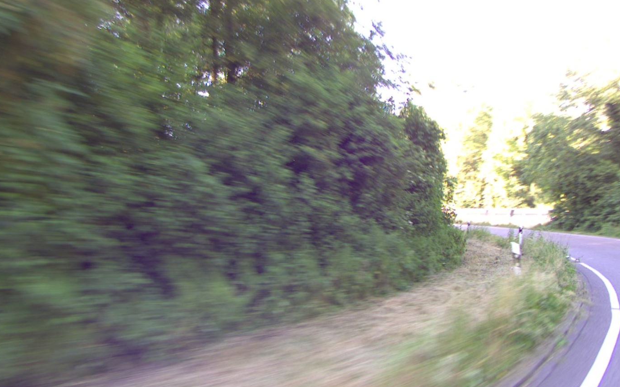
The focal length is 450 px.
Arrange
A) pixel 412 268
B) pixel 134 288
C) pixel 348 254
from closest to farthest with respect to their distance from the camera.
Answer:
1. pixel 134 288
2. pixel 348 254
3. pixel 412 268

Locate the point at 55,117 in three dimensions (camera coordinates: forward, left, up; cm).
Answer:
(576, 336, 97)

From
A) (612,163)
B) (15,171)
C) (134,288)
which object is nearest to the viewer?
(15,171)

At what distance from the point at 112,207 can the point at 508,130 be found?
276 feet

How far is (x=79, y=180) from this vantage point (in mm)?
6155

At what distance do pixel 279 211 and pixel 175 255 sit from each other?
2084mm

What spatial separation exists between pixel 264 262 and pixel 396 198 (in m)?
5.76

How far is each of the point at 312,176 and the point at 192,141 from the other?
298 cm

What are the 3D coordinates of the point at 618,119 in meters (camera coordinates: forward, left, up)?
(35.27, -22.85, 5.26)

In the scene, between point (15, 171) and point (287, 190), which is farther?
point (287, 190)

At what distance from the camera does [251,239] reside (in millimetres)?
7527

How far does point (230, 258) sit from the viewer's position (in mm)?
7429

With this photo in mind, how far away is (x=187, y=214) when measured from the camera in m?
6.72

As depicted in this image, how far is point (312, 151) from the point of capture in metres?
10.2

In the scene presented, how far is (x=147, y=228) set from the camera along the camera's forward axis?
6.38 m

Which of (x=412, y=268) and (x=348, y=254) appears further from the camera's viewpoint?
(x=412, y=268)

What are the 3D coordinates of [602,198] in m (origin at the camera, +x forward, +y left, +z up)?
(31.71, -19.73, -0.35)

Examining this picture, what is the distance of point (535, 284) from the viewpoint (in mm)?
6842

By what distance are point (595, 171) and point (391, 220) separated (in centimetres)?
2728

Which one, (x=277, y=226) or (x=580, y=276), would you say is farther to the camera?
(x=580, y=276)

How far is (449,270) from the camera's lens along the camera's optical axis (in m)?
14.0

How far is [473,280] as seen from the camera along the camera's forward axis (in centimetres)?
1219

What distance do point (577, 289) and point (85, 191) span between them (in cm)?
948
